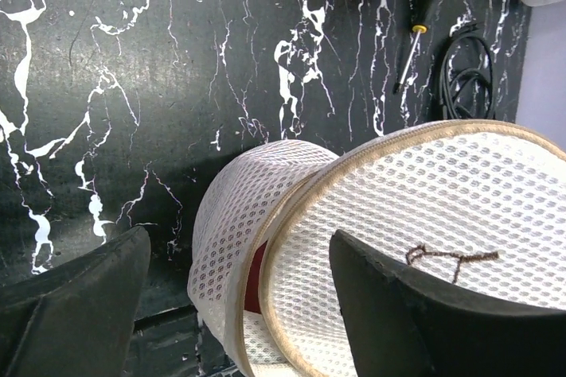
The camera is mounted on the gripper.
[request] Which border of the frame, right or left, lies nearest the laundry bag @ (459, 192)?
[reply] right
[request] Is the tan zipper tape @ (450, 129) closest to the left or right edge of the photo?
[reply] right
[request] Taking the top-left corner as the origin, which would have the minimum y pixel coordinate, the tan zipper tape @ (450, 129) or the screwdriver @ (419, 23)?
[reply] the screwdriver
[request] Is the gripper's right side, from the camera's view, the side facing the tan zipper tape @ (450, 129)?
[reply] yes
[request] With a depth crop keeping only points farther than some threshold, which of the tan zipper tape @ (450, 129) or the screwdriver @ (419, 23) could be kept while the other is removed?
[reply] the screwdriver
